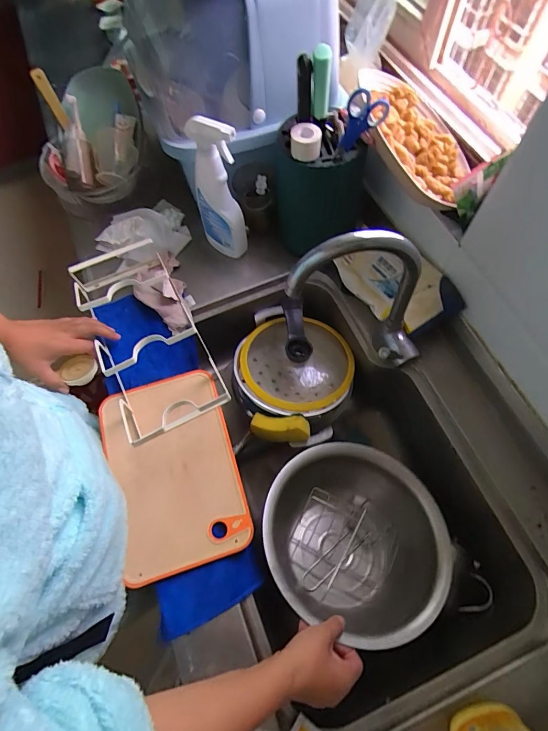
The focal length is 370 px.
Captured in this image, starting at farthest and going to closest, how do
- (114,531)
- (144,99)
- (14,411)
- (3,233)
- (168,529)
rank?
(3,233) > (144,99) > (168,529) > (114,531) > (14,411)

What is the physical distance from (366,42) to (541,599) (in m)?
0.98

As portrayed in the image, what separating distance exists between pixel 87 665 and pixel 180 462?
30.9cm

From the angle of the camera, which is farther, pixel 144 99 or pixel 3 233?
pixel 3 233

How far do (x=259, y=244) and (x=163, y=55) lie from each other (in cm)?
37.2

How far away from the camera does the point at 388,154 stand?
563mm

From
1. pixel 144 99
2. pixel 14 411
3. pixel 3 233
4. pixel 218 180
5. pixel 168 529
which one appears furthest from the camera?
pixel 3 233

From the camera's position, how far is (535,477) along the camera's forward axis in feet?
1.91

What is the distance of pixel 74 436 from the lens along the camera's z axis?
45.8 cm

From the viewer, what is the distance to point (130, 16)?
0.80 metres

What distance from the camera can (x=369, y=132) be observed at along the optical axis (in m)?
0.57

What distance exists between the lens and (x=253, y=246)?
78.8 cm

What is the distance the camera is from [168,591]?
537mm

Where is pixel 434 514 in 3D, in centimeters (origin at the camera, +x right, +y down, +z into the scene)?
(27.2, 25.2, 62.7)

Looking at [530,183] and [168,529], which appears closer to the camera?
[530,183]

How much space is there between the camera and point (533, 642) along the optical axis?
1.632ft

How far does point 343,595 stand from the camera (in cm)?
66.0

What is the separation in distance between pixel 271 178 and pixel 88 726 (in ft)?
2.65

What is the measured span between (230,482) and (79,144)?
2.412ft

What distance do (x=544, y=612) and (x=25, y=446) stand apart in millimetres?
667

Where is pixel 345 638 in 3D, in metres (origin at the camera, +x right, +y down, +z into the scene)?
(0.098, 0.373, 0.507)

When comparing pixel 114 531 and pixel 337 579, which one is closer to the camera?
pixel 114 531

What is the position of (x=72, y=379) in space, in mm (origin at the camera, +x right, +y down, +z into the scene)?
(-346, 24, 637)
